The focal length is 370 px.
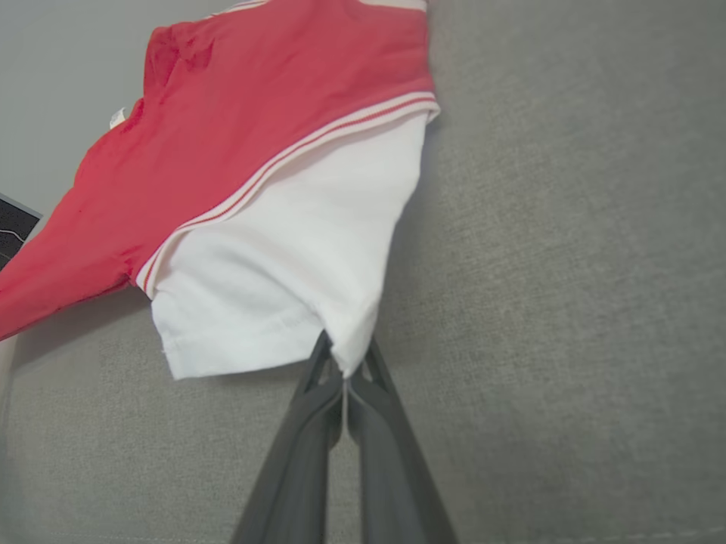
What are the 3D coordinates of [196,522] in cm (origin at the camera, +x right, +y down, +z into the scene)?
(-7.2, 10.8, 14.7)

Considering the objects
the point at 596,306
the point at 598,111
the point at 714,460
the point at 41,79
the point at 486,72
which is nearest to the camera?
the point at 714,460

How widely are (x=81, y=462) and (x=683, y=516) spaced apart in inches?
10.98

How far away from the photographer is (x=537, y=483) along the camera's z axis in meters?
0.099

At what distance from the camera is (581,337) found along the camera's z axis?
0.360ft

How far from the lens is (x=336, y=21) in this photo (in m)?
0.224

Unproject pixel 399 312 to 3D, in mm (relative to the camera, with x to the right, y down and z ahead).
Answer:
(14, 15, 142)

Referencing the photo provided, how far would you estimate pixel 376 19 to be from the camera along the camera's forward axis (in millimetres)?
211

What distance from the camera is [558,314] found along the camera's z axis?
11.6 cm

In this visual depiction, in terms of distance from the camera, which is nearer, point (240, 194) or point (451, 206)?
point (451, 206)

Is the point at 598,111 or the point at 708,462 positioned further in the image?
the point at 598,111

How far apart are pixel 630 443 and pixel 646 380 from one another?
0.017m

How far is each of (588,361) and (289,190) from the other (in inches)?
5.21

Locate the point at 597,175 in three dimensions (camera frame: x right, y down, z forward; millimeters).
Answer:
(76, -32, 128)

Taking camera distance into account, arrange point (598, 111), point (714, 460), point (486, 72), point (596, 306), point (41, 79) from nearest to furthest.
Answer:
point (714, 460) → point (596, 306) → point (598, 111) → point (486, 72) → point (41, 79)

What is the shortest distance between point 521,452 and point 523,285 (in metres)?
0.051

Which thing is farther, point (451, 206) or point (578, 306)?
point (451, 206)

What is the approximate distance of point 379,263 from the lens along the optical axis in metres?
0.128

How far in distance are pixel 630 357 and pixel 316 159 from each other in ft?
0.471

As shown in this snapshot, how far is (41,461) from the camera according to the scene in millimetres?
227

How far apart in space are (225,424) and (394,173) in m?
0.132

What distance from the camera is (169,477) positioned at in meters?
0.164

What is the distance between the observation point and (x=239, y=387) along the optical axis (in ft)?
0.540
